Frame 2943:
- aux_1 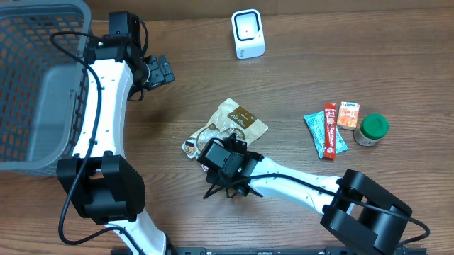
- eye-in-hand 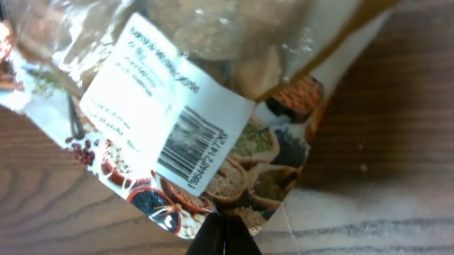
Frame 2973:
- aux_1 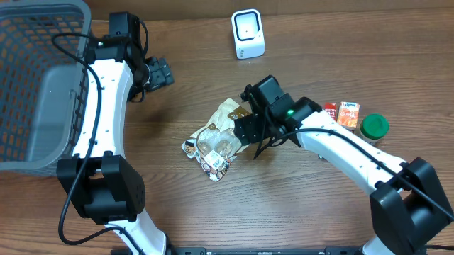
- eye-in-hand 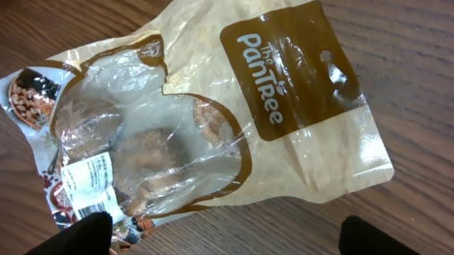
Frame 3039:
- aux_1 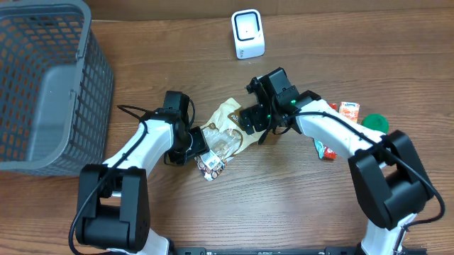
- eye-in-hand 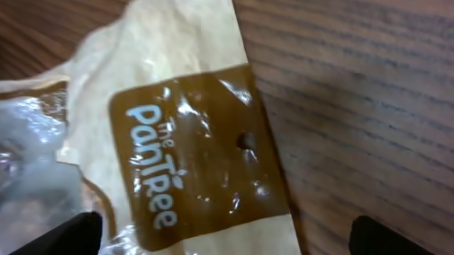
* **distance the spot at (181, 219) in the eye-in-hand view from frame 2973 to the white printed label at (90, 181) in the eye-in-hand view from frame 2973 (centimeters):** 6.6
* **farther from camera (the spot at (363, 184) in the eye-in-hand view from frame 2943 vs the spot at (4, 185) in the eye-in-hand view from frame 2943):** spot at (4, 185) in the eye-in-hand view from frame 2943
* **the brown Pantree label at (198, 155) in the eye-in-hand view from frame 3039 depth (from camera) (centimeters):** 13.0
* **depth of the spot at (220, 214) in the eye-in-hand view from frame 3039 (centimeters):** 13.0
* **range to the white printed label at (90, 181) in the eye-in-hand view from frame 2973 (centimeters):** 19.0
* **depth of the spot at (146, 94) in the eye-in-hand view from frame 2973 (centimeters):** 18.6
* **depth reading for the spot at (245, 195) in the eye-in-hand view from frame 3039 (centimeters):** 13.1
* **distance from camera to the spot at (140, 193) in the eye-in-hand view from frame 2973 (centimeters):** 18.5
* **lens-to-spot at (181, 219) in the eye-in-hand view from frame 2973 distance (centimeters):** 20.6
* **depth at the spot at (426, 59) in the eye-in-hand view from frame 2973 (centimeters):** 15.8
